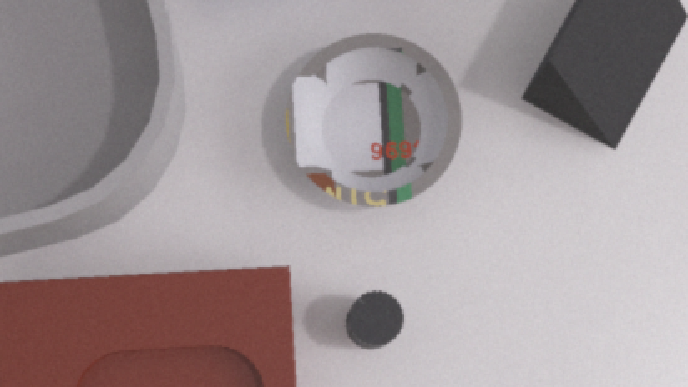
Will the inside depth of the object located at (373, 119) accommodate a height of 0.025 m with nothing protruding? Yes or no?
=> No
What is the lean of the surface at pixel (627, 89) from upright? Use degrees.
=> 36 deg
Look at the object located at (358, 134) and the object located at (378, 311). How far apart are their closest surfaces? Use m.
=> 0.027 m
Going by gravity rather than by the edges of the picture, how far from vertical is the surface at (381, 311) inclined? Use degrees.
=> 90 deg
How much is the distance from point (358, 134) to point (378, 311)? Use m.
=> 0.064 m
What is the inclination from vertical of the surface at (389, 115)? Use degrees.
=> 90 deg
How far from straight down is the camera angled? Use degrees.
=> 10 deg
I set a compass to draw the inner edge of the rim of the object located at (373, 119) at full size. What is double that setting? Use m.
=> 0.045 m
